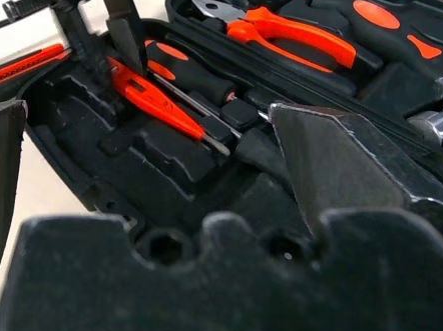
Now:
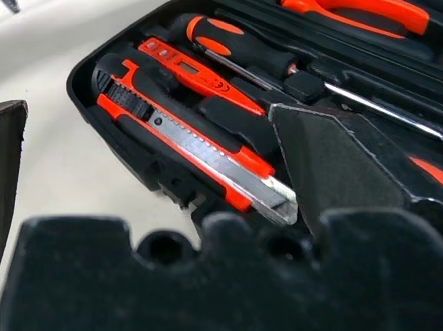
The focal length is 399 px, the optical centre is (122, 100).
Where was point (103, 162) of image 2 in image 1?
[46, 181]
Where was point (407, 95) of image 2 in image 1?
hidden
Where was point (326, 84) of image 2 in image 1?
[259, 113]
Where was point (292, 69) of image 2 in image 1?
[230, 97]
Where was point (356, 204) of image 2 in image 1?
on the gripper
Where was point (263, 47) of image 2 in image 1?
[205, 74]
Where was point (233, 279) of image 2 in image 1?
on the gripper
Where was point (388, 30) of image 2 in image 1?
[320, 63]
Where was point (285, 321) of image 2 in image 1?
on the gripper
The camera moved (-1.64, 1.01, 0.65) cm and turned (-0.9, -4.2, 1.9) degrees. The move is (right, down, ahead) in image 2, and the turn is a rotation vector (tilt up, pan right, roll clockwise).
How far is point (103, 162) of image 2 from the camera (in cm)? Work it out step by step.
In image 1: (46, 181)
Lens distortion: small
Without the rotation = (46, 181) rotated by (0.9, 4.2, -1.9) degrees = (79, 176)
Parallax in x = 79 − 103 = -24 px
Pixels from centre = 79 − 122 = -43 px
Depth = (focal length × move right − pixels from centre × move ahead) / parallax = (399 × (-1.64) − (-43) × 0.65) / (-24) = (-654.36 − (-27.95)) / (-24) = -626.41 / (-24) = 26.1 cm
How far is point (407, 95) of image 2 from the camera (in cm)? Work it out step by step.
In image 1: hidden, so can't triangulate
Depth by eye ≈ 21.0 cm
